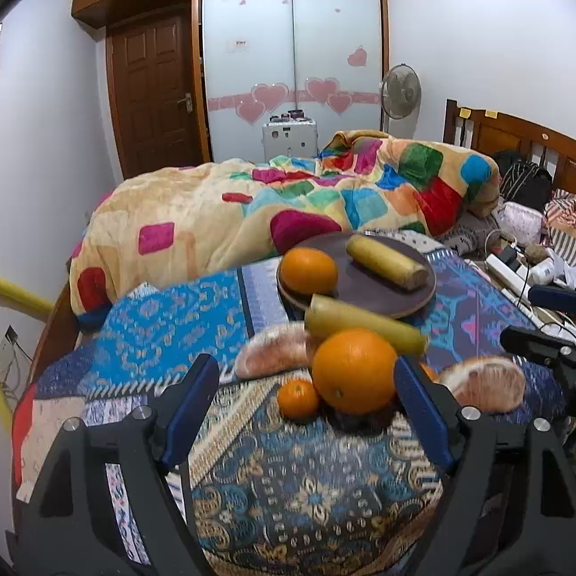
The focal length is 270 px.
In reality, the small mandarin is 3.3 centimeters wide.
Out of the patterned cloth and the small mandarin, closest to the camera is the patterned cloth.
